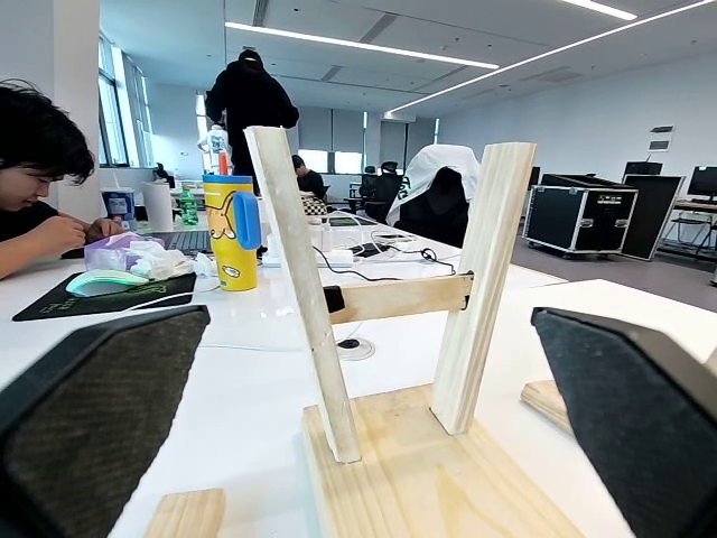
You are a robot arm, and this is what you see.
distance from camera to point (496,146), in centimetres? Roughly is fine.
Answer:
Close to 24 cm.
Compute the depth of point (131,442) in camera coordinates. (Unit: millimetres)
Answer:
Its depth is about 63 mm.
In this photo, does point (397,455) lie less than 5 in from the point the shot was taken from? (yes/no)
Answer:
no
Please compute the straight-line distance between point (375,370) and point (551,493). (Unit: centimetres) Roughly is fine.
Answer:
Best guess: 20 cm.
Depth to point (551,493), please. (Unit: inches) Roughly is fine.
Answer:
Close to 9 in.
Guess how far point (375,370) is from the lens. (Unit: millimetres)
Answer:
It's about 387 mm away.
